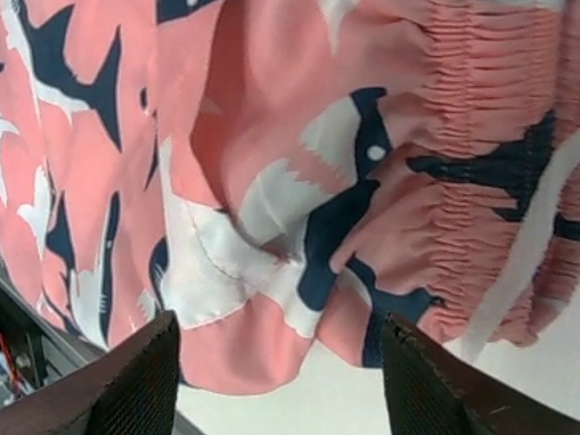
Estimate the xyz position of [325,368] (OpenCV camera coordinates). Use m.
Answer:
(0.015, 0.064, 0.249)

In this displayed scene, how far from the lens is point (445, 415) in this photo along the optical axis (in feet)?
0.306

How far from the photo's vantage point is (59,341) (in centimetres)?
48.9

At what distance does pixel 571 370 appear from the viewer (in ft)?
0.549

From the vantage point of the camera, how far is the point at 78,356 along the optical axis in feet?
1.516

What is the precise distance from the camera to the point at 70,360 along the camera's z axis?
0.483 m

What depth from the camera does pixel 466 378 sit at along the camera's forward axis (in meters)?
0.097

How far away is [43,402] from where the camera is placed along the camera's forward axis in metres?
0.087

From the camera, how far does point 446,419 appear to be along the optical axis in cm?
9.2

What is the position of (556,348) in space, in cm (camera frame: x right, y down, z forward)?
(7.7, 3.7, 16.9)

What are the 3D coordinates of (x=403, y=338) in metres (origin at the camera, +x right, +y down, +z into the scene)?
(0.024, 0.025, 0.123)

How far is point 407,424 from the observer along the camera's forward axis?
11.6 cm
